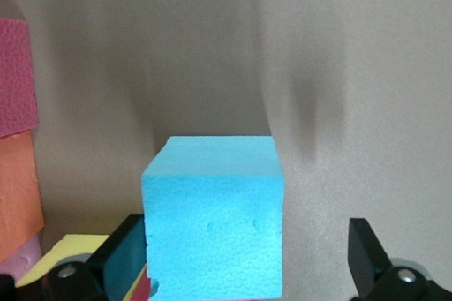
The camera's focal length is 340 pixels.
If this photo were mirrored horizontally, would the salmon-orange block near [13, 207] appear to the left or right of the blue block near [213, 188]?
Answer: Right.
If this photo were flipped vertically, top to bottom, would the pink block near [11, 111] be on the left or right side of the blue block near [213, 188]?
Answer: Left.
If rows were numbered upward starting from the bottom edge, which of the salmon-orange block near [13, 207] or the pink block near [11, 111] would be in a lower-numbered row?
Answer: The salmon-orange block.
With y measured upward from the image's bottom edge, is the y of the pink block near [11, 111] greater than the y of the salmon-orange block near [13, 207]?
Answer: Yes.
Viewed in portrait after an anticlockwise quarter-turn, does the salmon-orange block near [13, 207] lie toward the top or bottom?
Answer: Bottom.
